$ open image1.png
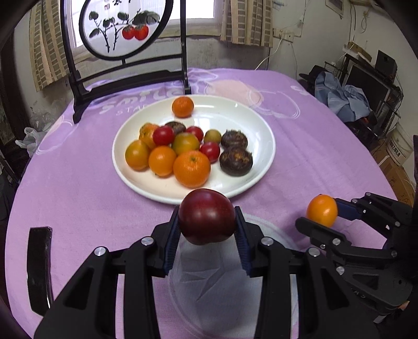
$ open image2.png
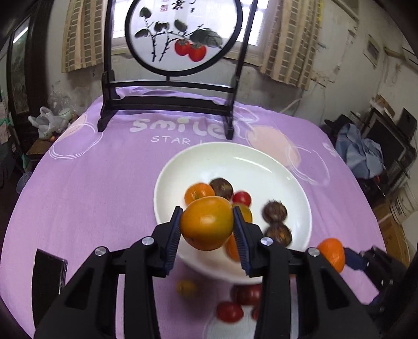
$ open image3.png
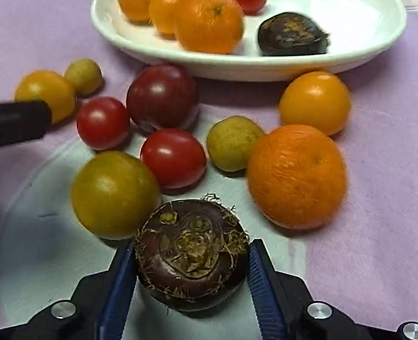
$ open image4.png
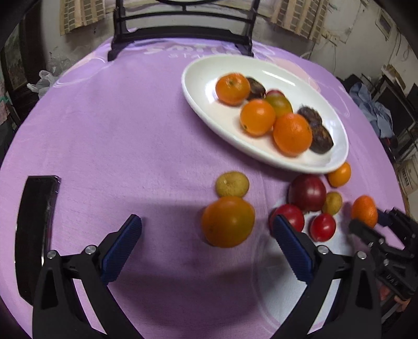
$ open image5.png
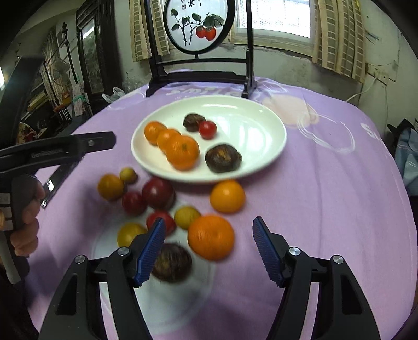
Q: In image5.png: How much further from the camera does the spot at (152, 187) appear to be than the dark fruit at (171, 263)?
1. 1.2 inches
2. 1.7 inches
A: 2. 1.7 inches
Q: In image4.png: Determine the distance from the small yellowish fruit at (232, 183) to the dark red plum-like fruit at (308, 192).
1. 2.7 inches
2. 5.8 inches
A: 1. 2.7 inches
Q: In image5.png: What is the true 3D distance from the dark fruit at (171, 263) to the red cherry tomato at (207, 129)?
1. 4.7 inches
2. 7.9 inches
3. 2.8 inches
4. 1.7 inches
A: 2. 7.9 inches
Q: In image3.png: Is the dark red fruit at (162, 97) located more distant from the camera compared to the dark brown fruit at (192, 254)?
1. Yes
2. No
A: 1. Yes
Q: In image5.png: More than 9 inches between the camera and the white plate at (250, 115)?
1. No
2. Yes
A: 2. Yes
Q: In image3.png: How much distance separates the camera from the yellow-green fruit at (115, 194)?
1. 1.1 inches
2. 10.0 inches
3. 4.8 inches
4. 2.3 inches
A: 3. 4.8 inches
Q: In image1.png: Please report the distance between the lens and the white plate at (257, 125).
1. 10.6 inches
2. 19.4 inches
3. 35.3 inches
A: 1. 10.6 inches
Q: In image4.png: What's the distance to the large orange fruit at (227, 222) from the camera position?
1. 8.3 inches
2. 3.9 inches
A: 2. 3.9 inches
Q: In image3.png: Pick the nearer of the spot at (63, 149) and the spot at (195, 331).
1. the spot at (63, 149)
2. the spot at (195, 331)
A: 2. the spot at (195, 331)
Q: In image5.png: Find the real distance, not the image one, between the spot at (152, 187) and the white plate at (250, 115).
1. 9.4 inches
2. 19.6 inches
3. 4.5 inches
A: 1. 9.4 inches
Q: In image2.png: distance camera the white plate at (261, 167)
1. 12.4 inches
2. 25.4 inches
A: 1. 12.4 inches
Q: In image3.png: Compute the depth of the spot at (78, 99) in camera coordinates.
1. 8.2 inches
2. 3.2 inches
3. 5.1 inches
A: 1. 8.2 inches
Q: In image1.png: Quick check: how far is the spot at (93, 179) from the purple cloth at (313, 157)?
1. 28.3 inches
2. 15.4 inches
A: 2. 15.4 inches
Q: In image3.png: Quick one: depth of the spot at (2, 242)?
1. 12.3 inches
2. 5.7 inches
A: 2. 5.7 inches
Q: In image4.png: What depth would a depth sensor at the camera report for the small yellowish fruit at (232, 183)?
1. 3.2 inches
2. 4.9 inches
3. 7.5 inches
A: 2. 4.9 inches
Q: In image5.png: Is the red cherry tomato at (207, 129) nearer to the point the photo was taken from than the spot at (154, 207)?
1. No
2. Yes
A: 1. No
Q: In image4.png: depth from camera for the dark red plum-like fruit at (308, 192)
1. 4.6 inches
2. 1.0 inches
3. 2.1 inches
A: 1. 4.6 inches
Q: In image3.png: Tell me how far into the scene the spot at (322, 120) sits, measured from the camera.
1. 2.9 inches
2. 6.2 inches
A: 2. 6.2 inches
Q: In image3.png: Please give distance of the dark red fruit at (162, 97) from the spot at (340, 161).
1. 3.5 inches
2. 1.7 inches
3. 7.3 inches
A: 1. 3.5 inches
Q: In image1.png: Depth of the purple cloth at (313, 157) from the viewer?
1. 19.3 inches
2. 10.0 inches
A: 2. 10.0 inches
